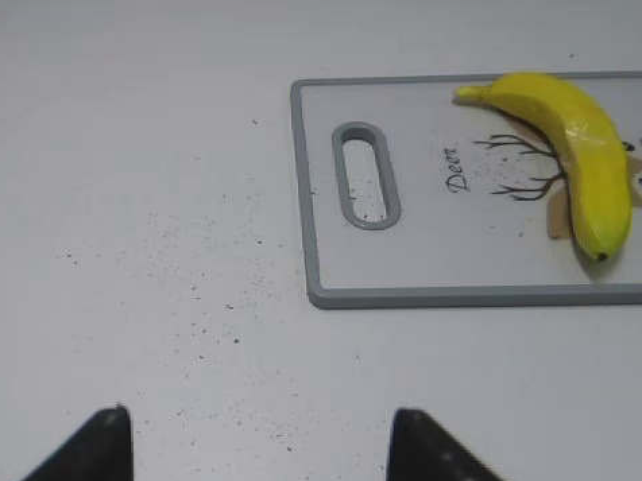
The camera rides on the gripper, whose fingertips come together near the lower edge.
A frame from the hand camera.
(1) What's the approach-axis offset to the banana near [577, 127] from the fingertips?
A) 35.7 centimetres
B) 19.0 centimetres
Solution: A)
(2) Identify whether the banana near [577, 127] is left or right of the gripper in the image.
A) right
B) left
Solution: A)
